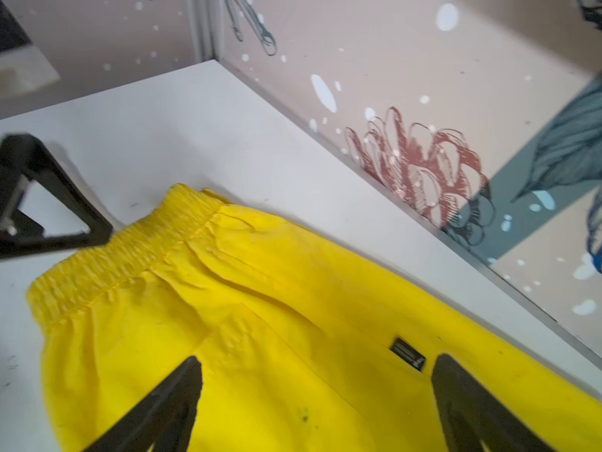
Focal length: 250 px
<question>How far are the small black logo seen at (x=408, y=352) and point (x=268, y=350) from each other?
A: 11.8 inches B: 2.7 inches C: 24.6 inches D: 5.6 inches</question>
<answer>D: 5.6 inches</answer>
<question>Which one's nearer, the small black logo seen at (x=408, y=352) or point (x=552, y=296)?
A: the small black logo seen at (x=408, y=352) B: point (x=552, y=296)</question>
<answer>A: the small black logo seen at (x=408, y=352)</answer>
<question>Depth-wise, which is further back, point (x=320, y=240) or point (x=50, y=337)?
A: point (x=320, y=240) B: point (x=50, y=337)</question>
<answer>A: point (x=320, y=240)</answer>
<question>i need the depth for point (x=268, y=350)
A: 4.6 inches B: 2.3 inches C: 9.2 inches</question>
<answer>C: 9.2 inches</answer>
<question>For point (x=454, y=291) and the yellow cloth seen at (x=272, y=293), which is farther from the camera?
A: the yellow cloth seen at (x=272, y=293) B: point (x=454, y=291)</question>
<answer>B: point (x=454, y=291)</answer>
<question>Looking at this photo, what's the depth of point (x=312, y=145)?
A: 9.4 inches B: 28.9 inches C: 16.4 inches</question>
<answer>C: 16.4 inches</answer>
